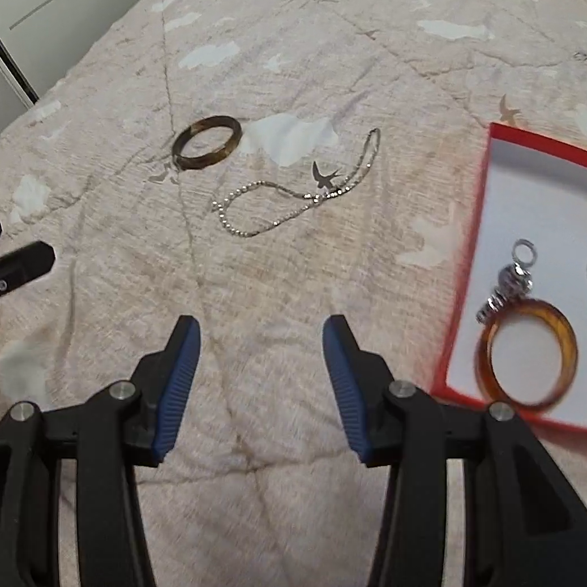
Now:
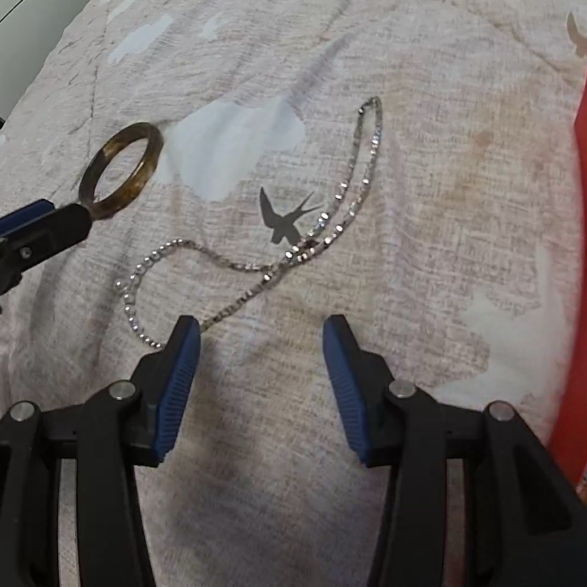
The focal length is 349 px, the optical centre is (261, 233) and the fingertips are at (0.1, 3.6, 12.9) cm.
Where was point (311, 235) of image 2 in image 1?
[338, 186]
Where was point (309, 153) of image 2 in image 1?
[340, 149]
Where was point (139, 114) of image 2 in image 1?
[220, 110]
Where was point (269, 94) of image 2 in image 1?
[317, 116]
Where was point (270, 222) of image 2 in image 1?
[317, 178]
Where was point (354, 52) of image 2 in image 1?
[369, 102]
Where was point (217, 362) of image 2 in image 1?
[285, 237]
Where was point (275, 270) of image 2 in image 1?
[319, 199]
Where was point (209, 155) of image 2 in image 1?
[281, 142]
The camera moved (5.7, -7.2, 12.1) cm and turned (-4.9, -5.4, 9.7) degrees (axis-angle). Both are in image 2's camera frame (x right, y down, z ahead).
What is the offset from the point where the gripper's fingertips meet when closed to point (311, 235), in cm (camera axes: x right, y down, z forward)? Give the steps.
Match in image 1: (338, 186)
Lens distortion: small
Without the rotation = (338, 186) rotated by (4.9, 5.4, -9.7) degrees = (363, 138)
Shift in y = 138 − 235 = -97 px
Pixels from centre = 138 − 233 = -95 px
Depth = (focal length × move down − pixels from centre × move ahead) / shift = (349 × (-7.2) − (-95) × 12.1) / (-97) = (-2512.8 − (-1149.5)) / (-97) = -1363.3 / (-97) = 14.1 cm
Right of the camera = (x − centre x) × depth / focal length = (311 − 261) × 14.1 / 349 = 2.0 cm
Down from the camera = (y − centre y) × depth / focal length = (235 − 233) × 14.1 / 349 = 0.1 cm
Offset = (right, down, depth) − fingertips = (2.0, 0.1, 14.1) − (0.1, 3.6, 12.9) = (1.9, -3.5, 1.2) cm
Between the fingers? no
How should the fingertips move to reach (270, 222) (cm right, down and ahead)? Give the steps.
Match in image 1: (317, 178)
Lens distortion: small
Without the rotation = (317, 178) rotated by (4.9, 5.4, -9.7) degrees = (339, 134)
Shift in y = 134 − 222 = -88 px
Pixels from centre = 134 − 233 = -99 px
Depth = (focal length × move down − pixels from centre × move ahead) / shift = (349 × (-7.2) − (-99) × 12.1) / (-88) = (-2512.8 − (-1197.9)) / (-88) = -1314.9 / (-88) = 14.9 cm
Right of the camera = (x − centre x) × depth / focal length = (270 − 261) × 14.9 / 349 = 0.4 cm
Down from the camera = (y − centre y) × depth / focal length = (222 − 233) × 14.9 / 349 = -0.5 cm
Offset = (right, down, depth) − fingertips = (0.4, -0.5, 14.9) − (0.1, 3.6, 12.9) = (0.3, -4.1, 2.0) cm
Between the fingers? no
